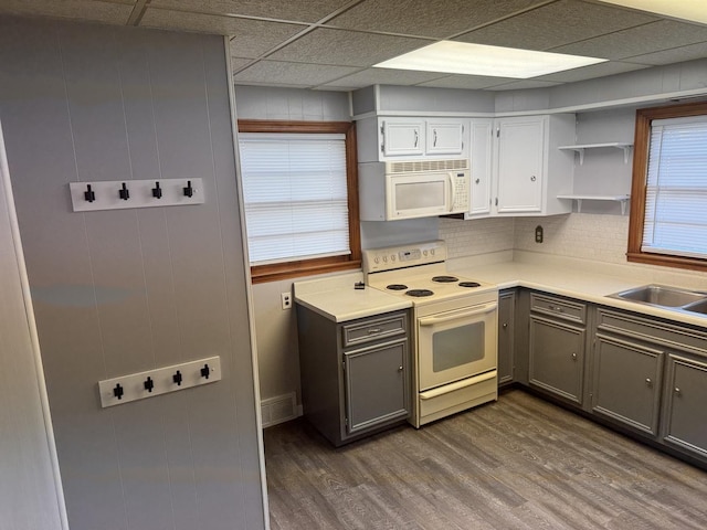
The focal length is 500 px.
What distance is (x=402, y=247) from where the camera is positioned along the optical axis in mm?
3850

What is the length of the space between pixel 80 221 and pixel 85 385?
607 millimetres

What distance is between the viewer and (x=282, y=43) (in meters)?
2.11

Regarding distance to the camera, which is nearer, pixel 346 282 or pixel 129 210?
pixel 129 210

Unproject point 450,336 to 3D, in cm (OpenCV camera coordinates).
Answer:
(67, 49, 343)

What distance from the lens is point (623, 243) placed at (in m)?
3.72

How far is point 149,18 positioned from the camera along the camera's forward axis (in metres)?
1.68

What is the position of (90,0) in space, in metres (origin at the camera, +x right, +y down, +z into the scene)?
(-0.78, -0.78, 1.47)

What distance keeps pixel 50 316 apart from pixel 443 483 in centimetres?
219

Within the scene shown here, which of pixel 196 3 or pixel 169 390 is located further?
pixel 169 390

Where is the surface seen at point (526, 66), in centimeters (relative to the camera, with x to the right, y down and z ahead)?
(112, -129, 323)

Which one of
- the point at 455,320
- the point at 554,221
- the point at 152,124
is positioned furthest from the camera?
the point at 554,221

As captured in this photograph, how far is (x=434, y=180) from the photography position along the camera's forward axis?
3.52m

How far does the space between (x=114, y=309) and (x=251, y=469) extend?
3.03 feet

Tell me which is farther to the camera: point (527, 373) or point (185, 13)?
point (527, 373)

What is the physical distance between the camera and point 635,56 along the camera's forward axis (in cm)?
271

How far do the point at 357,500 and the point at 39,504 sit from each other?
2509 mm

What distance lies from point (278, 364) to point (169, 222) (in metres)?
1.84

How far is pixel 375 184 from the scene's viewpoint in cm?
344

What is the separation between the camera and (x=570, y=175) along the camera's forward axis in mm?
3953

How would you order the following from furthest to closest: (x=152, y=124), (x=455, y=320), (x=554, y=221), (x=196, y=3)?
(x=554, y=221) > (x=455, y=320) > (x=152, y=124) > (x=196, y=3)

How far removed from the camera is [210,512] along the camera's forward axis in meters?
2.13

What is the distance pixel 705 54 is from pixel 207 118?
2.69 m
